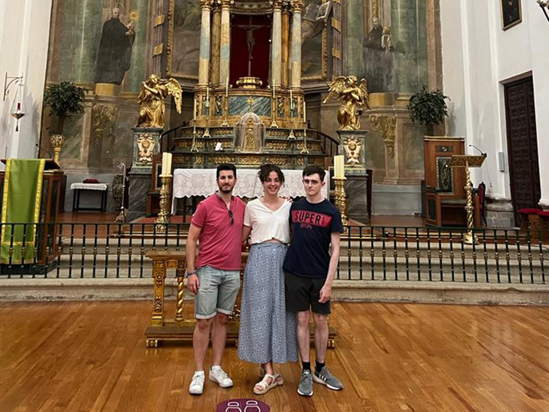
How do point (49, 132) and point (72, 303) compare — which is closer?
point (72, 303)

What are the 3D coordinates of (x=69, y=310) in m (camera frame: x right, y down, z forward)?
(-2.35, 1.19, 4.14)

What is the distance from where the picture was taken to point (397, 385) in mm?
2602

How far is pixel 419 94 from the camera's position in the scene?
1056 centimetres

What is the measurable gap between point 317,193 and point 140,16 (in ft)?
39.0

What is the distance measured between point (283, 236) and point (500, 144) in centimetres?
855

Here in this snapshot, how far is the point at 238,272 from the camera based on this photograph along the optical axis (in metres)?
2.58

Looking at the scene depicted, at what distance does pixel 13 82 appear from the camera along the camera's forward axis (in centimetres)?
905

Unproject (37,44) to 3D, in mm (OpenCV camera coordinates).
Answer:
(-6581, -4482, 9999)

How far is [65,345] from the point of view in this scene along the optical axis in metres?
3.16

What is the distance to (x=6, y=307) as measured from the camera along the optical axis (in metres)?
4.17

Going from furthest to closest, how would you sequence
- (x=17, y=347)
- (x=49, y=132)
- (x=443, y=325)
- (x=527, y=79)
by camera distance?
(x=49, y=132), (x=527, y=79), (x=443, y=325), (x=17, y=347)

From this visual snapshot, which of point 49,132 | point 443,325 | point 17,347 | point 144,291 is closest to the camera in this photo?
point 17,347

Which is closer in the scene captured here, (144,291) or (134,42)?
(144,291)

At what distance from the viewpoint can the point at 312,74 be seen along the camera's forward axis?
12.6 m

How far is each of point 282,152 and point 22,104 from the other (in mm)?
6825

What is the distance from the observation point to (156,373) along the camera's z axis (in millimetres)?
2714

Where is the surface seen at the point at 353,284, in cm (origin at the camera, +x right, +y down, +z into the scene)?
(104, 103, 485)

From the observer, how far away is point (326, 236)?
2.48 meters

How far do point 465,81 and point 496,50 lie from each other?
106cm

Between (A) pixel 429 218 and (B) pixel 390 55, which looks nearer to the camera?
(A) pixel 429 218

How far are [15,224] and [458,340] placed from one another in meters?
5.16

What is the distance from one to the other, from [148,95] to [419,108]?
7.25 m
